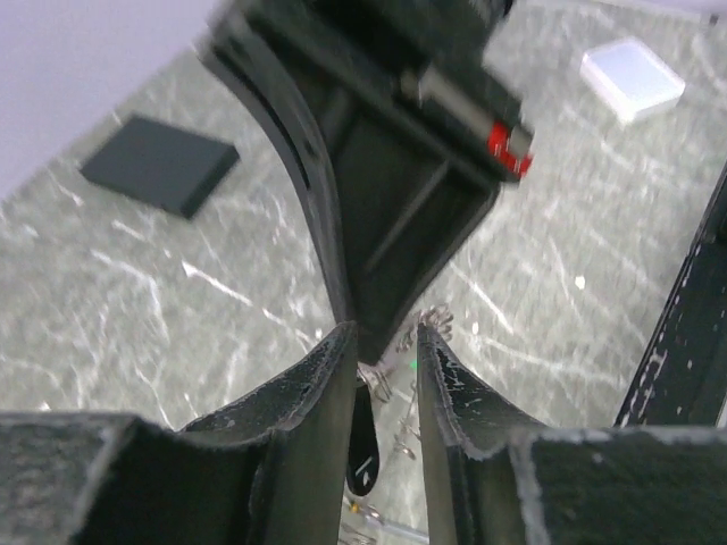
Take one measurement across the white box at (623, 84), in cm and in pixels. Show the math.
True span ≈ 8.2 cm
Edges: (604, 101), (656, 56)
Apparent span = √((656 - 604)² + (101 - 56)²) = 69 px
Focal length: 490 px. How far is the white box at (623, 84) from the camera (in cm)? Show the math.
Depth = focal length × true span / apparent span = 490 × 8.2 / 69 = 58.2 cm
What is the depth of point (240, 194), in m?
0.546
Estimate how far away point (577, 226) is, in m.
0.478
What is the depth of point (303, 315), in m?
0.461
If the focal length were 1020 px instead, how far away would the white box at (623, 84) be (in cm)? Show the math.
Depth = focal length × true span / apparent span = 1020 × 8.2 / 69 = 121.2 cm
